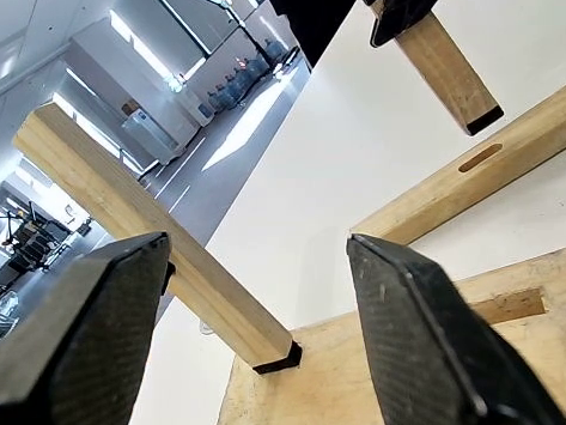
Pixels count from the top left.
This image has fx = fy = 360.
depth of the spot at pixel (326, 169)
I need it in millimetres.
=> roughly 474 mm
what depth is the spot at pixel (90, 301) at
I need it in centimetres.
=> roughly 6.3 cm
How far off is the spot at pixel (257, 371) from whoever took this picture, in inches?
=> roughly 9.8 in
